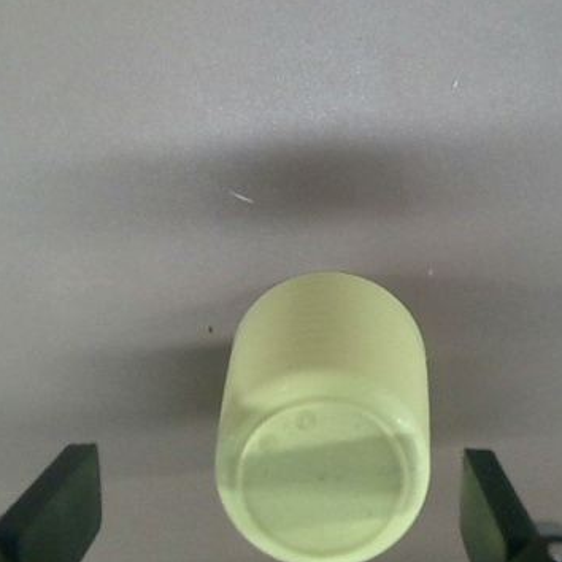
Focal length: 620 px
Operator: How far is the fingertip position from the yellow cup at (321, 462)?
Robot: 0.013 metres, roughly.
